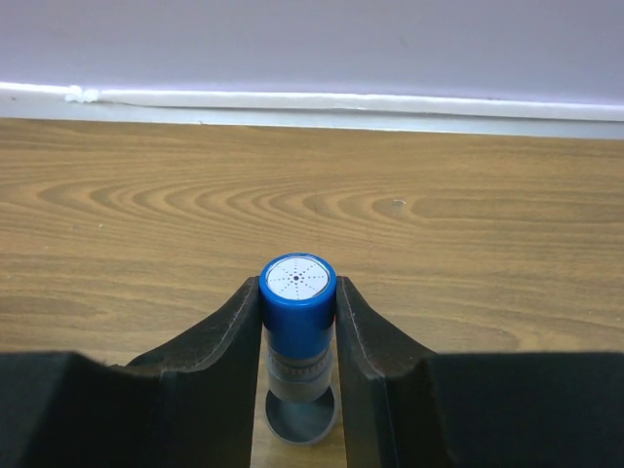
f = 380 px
- Could you check which is nearer to the camera, the surface at x=508, y=126 or the surface at x=509, y=318?
= surface at x=509, y=318
